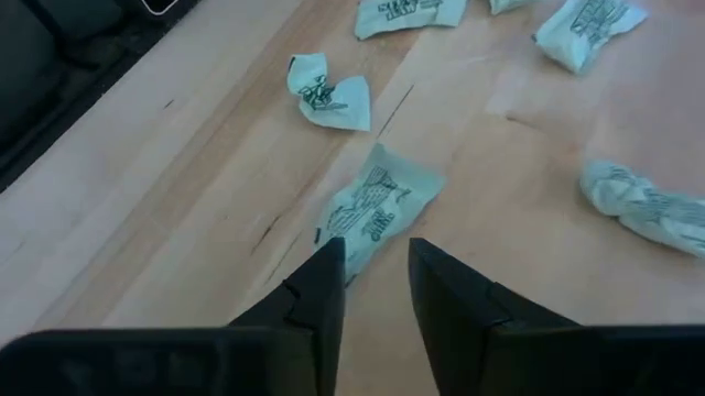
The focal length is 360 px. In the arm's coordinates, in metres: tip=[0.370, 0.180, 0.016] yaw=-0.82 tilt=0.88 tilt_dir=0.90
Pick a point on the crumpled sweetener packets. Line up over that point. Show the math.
Crumpled sweetener packets: at (372, 209)
Going straight down, the gripper lands at: (390, 278)
Offset right in the image ≈ -0.004 m
Offset up in the image ≈ 0.025 m
Image right, in the arm's axes = (cos(yaw), sin(yaw)) = (cos(-0.82), sin(-0.82)) = (0.682, -0.731)
Image up, in the arm's axes = (-sin(yaw), cos(yaw)) = (0.731, 0.682)
Move = offset right × image right + offset up × image up = -0.004 × (0.682, -0.731) + 0.025 × (0.731, 0.682) = (0.016, 0.020) m
Goal = tip + move = (0.370, 0.180) + (0.016, 0.020) = (0.386, 0.200) m
Length of the move = √(0.016² + 0.020²) = 0.026 m
Lined up to begin with (within 0.02 m)? 0.026 ≥ 0.02, so no
